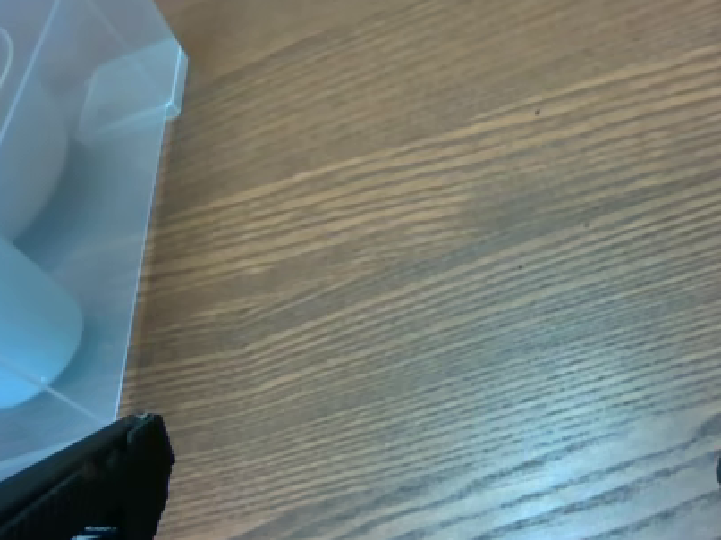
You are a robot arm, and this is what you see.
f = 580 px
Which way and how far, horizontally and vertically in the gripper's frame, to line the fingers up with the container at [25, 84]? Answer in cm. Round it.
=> Left 17 cm, up 3 cm
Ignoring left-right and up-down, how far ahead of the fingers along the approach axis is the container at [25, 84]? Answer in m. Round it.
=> Approximately 0.17 m
